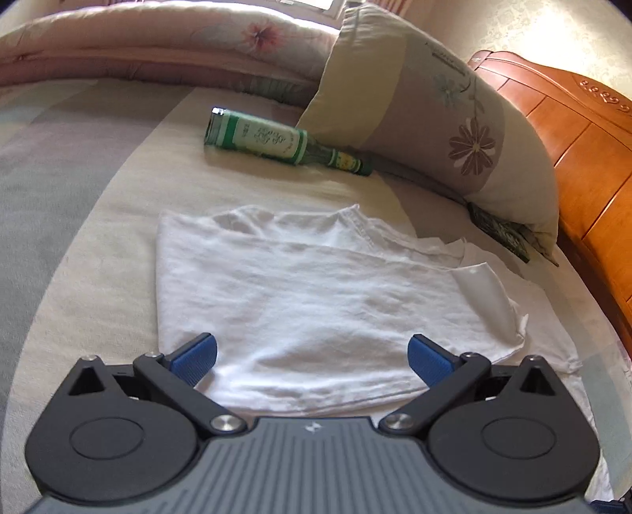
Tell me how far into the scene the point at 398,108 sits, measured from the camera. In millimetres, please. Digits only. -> 394
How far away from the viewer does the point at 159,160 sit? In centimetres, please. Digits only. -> 27.9
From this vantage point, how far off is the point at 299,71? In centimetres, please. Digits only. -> 52.4
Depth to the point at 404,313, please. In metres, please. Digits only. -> 0.239
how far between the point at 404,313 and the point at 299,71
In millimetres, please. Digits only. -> 544
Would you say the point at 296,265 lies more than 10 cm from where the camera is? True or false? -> true
